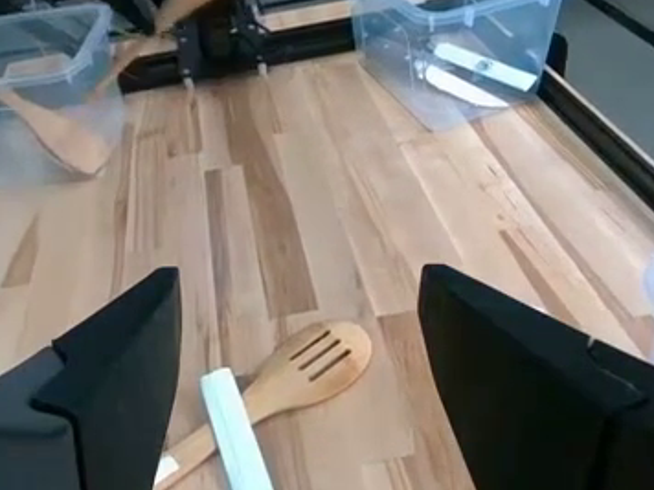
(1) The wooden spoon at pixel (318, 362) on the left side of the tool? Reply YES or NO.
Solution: NO
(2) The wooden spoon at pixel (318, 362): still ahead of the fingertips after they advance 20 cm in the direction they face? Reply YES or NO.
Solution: YES
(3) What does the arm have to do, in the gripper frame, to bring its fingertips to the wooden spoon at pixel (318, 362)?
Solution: right 3.9 cm, down 23.4 cm, forward 28.5 cm
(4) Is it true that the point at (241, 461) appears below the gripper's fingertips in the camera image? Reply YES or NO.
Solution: YES
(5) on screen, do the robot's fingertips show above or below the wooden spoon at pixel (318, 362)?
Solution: above
